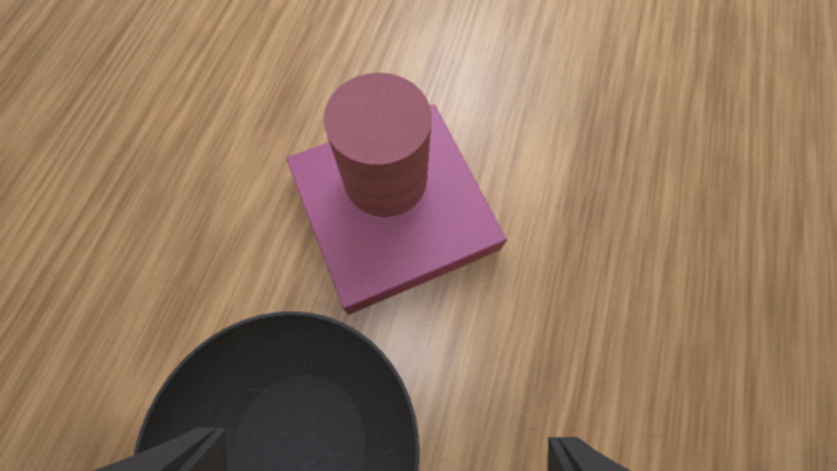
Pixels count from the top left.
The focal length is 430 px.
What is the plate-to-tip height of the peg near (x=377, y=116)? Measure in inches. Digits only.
2
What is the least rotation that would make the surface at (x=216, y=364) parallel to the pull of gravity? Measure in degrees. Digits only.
28
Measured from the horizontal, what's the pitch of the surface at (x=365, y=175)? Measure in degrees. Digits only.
90
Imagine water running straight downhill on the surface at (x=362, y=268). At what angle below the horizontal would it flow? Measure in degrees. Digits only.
0
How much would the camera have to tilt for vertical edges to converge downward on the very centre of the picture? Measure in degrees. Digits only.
20
